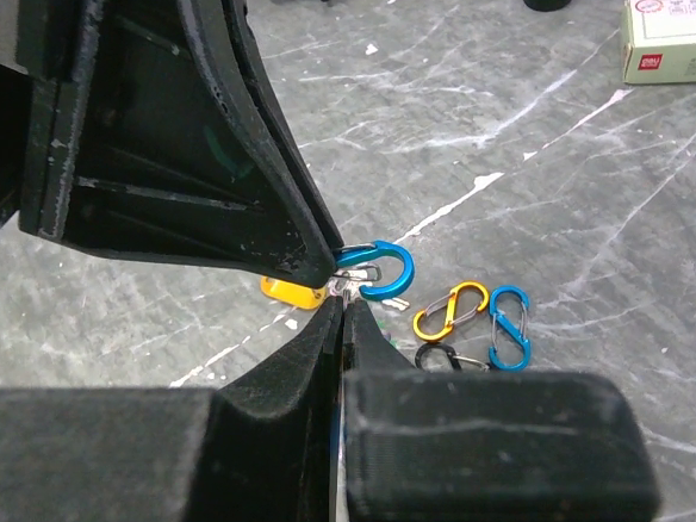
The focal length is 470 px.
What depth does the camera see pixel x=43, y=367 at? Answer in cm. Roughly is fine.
around 34 centimeters
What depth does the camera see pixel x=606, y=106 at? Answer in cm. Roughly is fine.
around 33 centimeters
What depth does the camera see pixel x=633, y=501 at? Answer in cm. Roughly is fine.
around 3 centimeters
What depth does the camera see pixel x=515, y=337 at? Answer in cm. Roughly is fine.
around 26 centimeters
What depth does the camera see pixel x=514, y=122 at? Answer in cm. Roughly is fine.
around 34 centimeters
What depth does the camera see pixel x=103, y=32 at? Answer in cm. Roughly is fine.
around 9 centimeters
